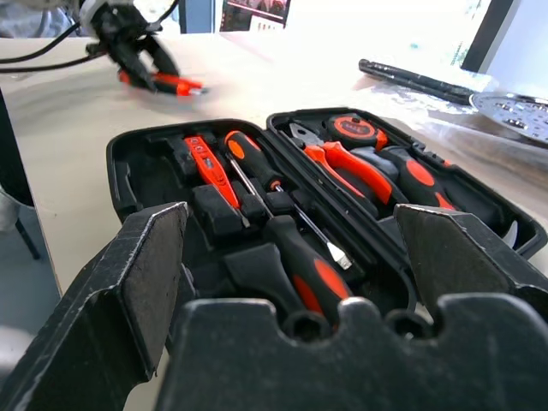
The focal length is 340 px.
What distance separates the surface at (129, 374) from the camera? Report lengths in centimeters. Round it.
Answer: ~6 centimeters
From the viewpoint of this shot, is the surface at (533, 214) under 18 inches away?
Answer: yes
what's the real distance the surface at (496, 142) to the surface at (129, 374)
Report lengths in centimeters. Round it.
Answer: ~44 centimeters
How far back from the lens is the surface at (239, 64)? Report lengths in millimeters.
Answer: ~609 millimeters
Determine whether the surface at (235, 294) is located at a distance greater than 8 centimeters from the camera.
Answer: yes
